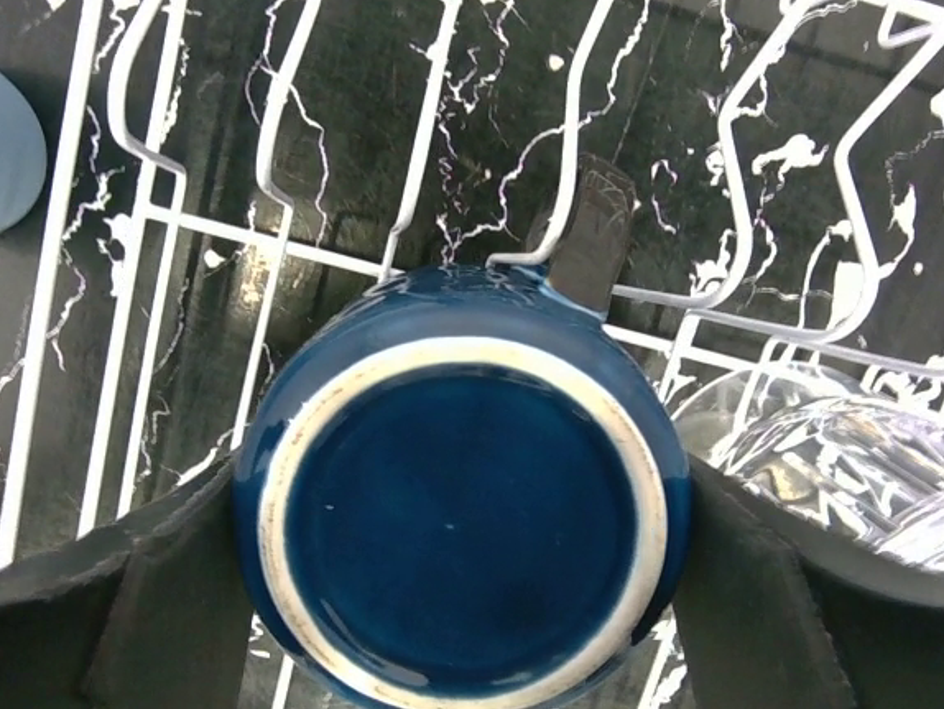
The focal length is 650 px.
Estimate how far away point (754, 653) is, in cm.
9.1
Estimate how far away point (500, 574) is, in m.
0.109
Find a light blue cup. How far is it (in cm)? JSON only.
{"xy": [4, 163], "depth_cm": 17.9}
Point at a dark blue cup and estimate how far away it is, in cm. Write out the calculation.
Pixel: (461, 489)
Edges: (302, 664), (618, 348)
Apparent size = sqrt((618 - 302)^2 + (664 - 348)^2) = 447 px
Physical size: about 7.6 cm
Depth = focal length * physical size / apparent size = 650 * 7.6 / 447 = 11.1 cm
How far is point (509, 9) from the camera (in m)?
0.197
